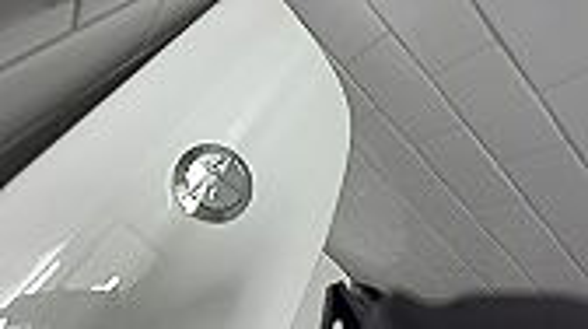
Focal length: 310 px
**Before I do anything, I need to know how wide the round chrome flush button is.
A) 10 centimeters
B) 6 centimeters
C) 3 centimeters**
B

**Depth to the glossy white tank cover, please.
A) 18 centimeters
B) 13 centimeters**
A

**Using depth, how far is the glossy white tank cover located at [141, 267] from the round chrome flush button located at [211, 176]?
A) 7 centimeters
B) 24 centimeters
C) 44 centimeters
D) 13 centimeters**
A

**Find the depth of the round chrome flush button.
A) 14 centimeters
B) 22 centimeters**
B

